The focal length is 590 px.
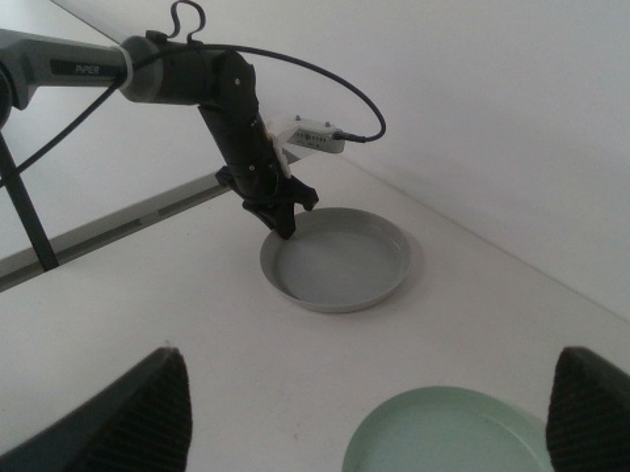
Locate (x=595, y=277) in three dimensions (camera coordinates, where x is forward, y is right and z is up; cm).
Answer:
(65.3, 31.1, -4.6)

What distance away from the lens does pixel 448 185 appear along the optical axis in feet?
2.535

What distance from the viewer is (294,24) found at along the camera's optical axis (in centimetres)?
88.2

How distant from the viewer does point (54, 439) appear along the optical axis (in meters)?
0.082

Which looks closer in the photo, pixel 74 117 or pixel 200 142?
pixel 200 142

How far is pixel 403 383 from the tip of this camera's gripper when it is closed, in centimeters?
48.5

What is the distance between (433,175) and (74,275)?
1.533 feet

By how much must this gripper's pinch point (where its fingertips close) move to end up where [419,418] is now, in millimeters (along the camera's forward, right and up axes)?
(416, 84, -133)

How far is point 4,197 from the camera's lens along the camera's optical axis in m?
0.845

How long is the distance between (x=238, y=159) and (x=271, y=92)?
0.429 meters

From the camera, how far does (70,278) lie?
712 millimetres

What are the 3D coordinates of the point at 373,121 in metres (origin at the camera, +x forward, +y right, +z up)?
(0.835, 0.082, 0.162)

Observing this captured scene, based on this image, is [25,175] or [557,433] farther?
[25,175]

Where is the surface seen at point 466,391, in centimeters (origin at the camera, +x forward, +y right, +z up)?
(54.8, 14.1, -14.5)

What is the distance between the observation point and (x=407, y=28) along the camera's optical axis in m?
0.716

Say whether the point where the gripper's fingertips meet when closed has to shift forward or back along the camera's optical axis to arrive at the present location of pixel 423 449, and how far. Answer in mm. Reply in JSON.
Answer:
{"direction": "forward", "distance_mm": 396}

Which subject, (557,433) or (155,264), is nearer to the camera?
(557,433)

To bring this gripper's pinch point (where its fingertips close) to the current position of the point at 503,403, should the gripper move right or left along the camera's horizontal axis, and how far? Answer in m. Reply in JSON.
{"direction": "right", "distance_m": 0.161}

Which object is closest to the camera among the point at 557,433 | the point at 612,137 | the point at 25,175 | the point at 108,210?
the point at 557,433

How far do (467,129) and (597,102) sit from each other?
166 mm

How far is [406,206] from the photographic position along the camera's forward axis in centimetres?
82.8

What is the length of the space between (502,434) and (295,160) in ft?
2.005

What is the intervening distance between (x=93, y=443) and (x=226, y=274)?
637 millimetres

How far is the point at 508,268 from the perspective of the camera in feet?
2.365

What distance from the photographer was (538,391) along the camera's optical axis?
1.888 ft

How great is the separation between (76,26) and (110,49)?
1.041 metres

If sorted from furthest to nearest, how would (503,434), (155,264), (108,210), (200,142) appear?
(200,142) → (108,210) → (155,264) → (503,434)
